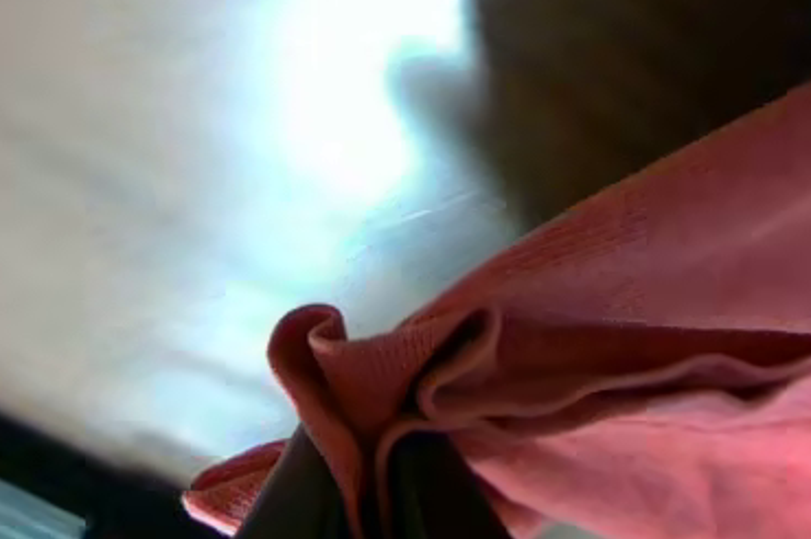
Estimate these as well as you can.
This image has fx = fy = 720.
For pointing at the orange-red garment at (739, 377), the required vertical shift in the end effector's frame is down.
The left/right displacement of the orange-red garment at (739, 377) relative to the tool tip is 7 centimeters to the right.
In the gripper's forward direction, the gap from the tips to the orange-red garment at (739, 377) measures 4 centimeters.
